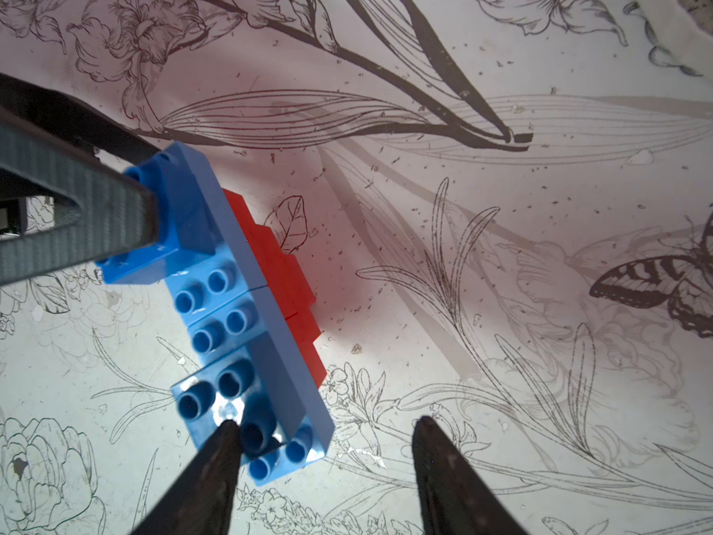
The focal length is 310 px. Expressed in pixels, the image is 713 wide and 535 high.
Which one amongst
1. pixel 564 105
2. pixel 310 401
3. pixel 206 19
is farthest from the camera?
pixel 206 19

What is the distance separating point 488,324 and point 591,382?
0.185ft

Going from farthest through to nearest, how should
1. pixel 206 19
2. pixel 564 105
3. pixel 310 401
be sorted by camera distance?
pixel 206 19
pixel 564 105
pixel 310 401

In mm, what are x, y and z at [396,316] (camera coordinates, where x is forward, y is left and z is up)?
(186, -22, -27)

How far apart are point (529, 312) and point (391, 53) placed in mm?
158

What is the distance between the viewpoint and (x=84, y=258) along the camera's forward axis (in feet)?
0.241

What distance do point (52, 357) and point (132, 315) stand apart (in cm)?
7.9

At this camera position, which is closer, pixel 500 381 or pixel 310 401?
pixel 310 401

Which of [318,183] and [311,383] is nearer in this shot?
[311,383]

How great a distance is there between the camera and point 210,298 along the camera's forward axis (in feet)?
0.351

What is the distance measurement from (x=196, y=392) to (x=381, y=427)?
125mm

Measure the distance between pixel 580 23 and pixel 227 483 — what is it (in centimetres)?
24.7

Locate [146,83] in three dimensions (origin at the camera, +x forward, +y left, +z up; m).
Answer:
(0.203, 0.149, 0.121)

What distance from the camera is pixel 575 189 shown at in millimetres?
173

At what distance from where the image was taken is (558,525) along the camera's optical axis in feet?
0.586

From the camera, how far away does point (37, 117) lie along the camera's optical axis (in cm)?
12.1

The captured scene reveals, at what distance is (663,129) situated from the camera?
0.168 meters

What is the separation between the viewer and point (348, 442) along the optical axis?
191 millimetres

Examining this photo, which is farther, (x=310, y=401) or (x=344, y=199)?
(x=344, y=199)

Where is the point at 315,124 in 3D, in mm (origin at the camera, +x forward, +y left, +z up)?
(189, 26, 83)

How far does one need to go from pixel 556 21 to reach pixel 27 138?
23.1 cm

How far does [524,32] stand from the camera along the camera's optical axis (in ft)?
0.571

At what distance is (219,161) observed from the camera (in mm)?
197
